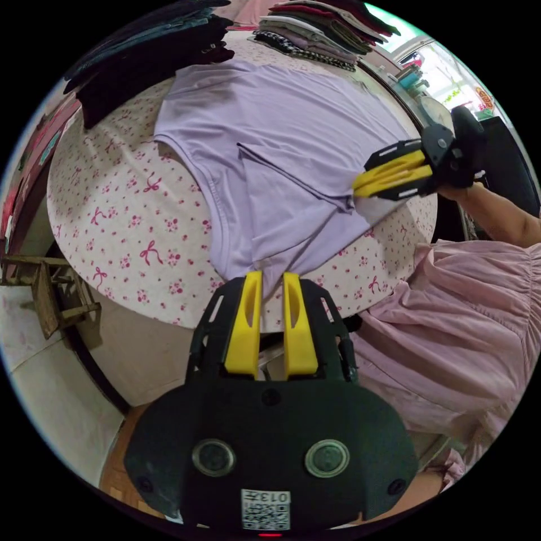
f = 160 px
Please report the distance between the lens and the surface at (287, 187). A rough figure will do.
8 inches
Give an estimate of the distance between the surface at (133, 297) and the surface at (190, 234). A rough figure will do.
5 inches
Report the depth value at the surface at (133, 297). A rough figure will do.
6 inches
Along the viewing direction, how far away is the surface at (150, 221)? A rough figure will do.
7 inches
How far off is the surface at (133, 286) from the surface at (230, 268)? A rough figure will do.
5 inches
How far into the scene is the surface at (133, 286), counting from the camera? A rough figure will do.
6 inches
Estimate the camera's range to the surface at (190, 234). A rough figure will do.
7 inches
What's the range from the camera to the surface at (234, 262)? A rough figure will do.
8 inches
